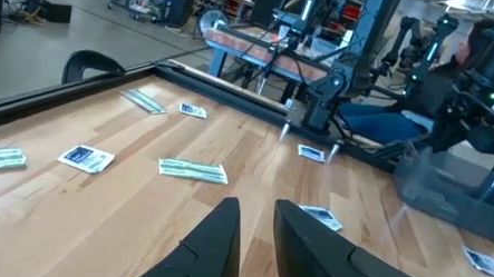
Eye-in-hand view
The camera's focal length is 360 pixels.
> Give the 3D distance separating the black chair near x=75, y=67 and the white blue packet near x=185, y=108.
20.9 cm
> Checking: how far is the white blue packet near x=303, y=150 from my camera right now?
68.8 cm
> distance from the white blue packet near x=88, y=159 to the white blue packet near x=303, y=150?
40.5 cm
